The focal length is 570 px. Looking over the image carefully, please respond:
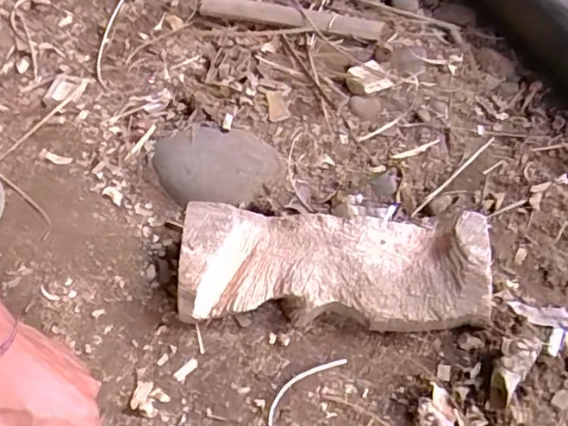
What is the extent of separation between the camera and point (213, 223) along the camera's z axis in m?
0.53

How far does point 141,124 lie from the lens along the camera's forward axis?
665mm

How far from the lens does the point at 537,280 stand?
0.58m

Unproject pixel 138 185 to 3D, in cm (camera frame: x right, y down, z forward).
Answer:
(-15.6, -2.9, 61.2)

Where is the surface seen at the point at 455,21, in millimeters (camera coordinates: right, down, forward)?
(234, -262, 779)

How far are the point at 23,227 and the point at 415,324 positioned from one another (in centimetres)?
39.7

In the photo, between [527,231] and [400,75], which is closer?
[527,231]

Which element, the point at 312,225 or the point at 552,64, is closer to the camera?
the point at 312,225

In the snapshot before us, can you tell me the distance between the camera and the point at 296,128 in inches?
26.35

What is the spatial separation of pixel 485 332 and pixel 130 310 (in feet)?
1.10

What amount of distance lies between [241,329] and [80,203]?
21.8 cm

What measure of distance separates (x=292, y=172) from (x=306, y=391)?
239 millimetres

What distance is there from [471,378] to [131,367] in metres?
0.30

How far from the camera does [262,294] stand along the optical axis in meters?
0.53

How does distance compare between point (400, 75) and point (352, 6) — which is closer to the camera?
point (400, 75)

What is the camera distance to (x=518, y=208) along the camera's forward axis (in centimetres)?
62.2

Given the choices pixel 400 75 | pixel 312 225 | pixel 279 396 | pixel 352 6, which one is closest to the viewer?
pixel 279 396

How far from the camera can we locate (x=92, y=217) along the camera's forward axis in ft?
1.93

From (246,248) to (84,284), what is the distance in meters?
0.16

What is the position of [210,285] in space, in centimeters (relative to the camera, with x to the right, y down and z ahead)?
(-6.7, 6.7, 52.2)

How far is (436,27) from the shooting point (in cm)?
77.5

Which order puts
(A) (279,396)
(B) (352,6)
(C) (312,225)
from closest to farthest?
(A) (279,396)
(C) (312,225)
(B) (352,6)

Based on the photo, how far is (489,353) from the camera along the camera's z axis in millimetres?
519
